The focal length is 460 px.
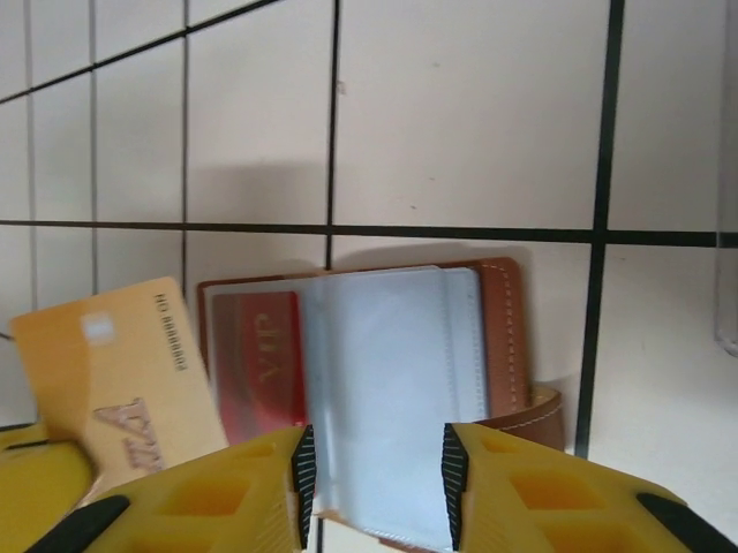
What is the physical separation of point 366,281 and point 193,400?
0.07 metres

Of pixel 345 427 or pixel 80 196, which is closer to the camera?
pixel 345 427

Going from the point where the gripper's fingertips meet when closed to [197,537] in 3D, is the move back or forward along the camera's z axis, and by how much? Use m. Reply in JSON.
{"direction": "back", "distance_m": 0.035}

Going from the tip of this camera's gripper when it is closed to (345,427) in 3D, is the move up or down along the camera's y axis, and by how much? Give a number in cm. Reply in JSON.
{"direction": "down", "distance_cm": 2.1}

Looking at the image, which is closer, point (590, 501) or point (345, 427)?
point (590, 501)

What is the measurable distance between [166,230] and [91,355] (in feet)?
0.41

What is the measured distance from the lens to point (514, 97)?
141mm

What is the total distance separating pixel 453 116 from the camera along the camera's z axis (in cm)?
15.3

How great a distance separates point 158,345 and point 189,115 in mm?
145

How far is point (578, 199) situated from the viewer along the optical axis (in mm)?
132

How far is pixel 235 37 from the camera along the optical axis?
21.2 centimetres

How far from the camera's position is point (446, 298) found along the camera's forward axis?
0.15m

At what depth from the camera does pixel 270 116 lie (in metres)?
0.20

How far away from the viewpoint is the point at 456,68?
151 mm

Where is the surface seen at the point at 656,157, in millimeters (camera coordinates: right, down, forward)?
(77, -33, 121)

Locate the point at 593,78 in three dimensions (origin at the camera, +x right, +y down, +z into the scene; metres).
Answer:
(0.064, -0.058, 0.128)

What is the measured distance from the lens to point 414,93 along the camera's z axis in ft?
0.53

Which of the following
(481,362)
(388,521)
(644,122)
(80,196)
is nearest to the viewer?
(644,122)

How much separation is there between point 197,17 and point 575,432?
9.79 inches

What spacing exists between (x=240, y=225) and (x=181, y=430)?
10.5 centimetres

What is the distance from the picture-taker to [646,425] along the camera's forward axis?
12.5cm

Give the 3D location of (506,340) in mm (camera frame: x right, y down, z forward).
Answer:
(43, 18, 141)

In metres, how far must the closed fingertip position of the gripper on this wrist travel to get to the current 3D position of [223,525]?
0.04

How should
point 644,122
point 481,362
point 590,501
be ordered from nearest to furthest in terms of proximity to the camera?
1. point 590,501
2. point 644,122
3. point 481,362

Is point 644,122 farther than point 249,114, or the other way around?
point 249,114

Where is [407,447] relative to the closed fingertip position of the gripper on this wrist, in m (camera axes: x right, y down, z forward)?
(0.012, 0.023, 0.065)

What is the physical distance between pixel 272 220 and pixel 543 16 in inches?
5.05
